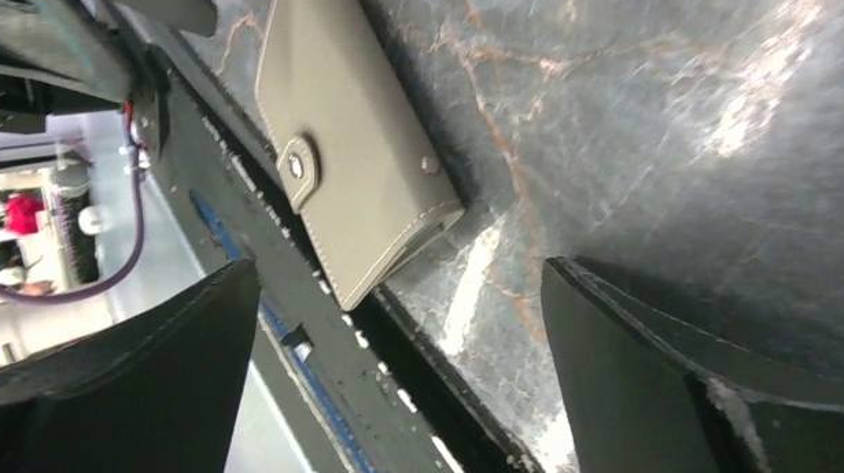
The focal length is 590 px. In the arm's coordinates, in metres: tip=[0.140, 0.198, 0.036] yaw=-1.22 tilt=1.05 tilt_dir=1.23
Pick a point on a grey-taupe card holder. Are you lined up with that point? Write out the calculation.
Grey-taupe card holder: pixel (367, 181)
Going straight down, the gripper lands at: (498, 240)
Offset right in the image ≈ -0.042 m
Offset up in the image ≈ 0.011 m
Image right, in the arm's axes = (cos(yaw), sin(yaw)) = (cos(-1.22), sin(-1.22)) = (0.344, -0.939)
Image up, in the arm's axes = (-sin(yaw), cos(yaw)) = (0.939, 0.344)
Move = offset right × image right + offset up × image up = -0.042 × (0.344, -0.939) + 0.011 × (0.939, 0.344) = (-0.004, 0.043) m
Target = tip + move = (0.140, 0.198) + (-0.004, 0.043) = (0.136, 0.241) m
Distance to move = √((-0.004)² + 0.043²) = 0.043 m
Lined up (within 0.02 m)? 0.043 ≥ 0.02, so no
